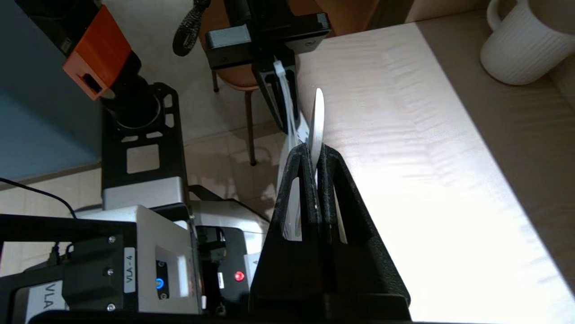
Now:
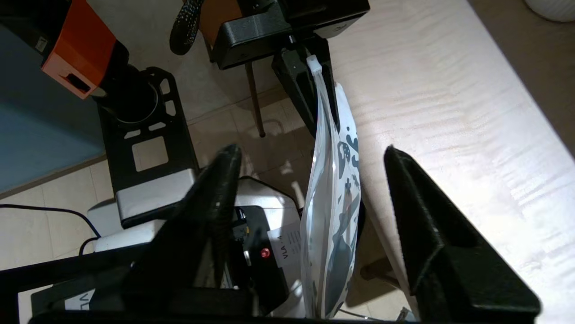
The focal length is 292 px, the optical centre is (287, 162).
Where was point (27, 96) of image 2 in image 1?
[36, 96]
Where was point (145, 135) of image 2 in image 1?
[141, 141]
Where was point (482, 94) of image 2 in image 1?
[443, 134]
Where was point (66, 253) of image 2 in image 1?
[34, 258]
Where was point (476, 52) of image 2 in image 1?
[440, 99]
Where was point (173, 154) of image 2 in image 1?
[164, 161]
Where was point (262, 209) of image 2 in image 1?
[242, 232]
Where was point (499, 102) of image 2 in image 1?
[457, 142]
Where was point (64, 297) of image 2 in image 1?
[30, 285]
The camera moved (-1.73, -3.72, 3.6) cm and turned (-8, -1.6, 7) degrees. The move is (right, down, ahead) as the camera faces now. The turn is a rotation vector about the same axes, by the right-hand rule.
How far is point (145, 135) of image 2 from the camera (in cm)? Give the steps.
In image 1: (141, 141)
Lens distortion: small
Without the rotation = (141, 141) rotated by (8, 1.6, -7) degrees = (145, 118)
Shift in y = 118 - 135 = -17 px
Pixels from centre = 118 - 162 = -44 px
Depth = (focal length · move down - pixels from centre · move ahead) / shift = (292 · (-3.72) - (-44) · 3.6) / (-17) = (-1086.24 - (-158.4)) / (-17) = -927.84 / (-17) = 54.6 cm
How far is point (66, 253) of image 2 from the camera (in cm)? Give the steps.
In image 1: (34, 258)
Lens distortion: small
Without the rotation = (34, 258) rotated by (8, 1.6, -7) degrees = (68, 240)
Shift in y = 240 - 253 = -13 px
Pixels from centre = 240 - 162 = 78 px
Depth = (focal length · move down - pixels from centre · move ahead) / shift = (292 · (-3.72) - 78 · 3.6) / (-13) = (-1086.24 - 280.8) / (-13) = -1367.04 / (-13) = 105.2 cm
